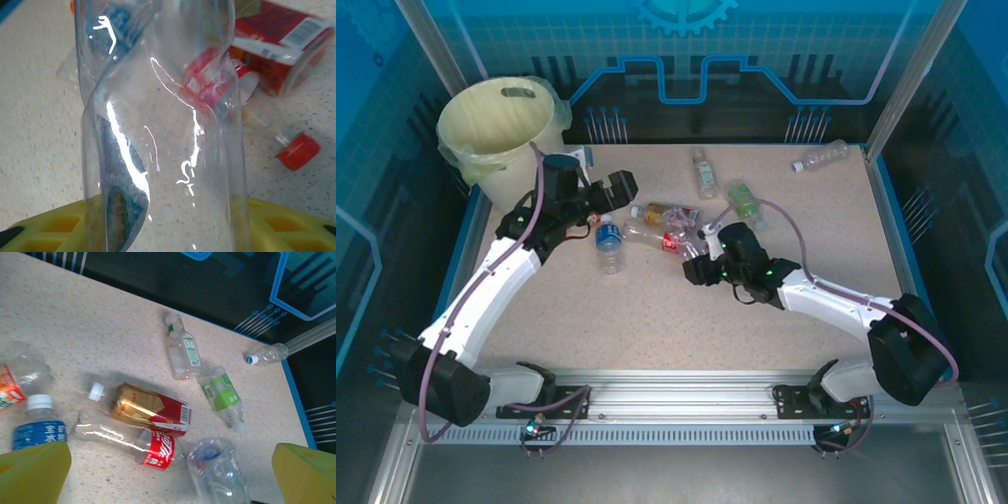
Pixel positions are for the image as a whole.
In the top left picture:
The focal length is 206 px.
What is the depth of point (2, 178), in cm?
28.2
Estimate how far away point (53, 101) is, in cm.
31.3
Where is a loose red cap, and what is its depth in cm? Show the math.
Location: (299, 151)
Endpoints: (285, 165), (313, 139)
Span in pixels = √((313 - 285)² + (165 - 139)²) = 38 px
True span ≈ 2.9 cm
Depth = focal length × true span / span in pixels = 206 × 2.9 / 38 = 15.7 cm
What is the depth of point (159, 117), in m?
0.253
